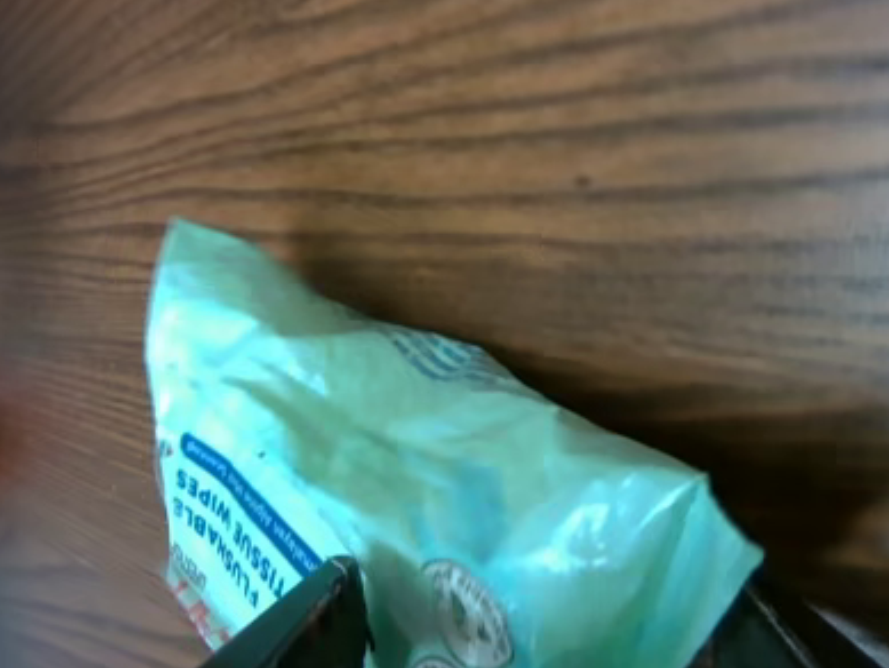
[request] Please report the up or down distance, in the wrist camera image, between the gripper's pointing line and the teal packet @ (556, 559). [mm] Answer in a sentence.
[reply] The gripper's vertical error to the teal packet, expressed in its own frame, is 10 millimeters up.
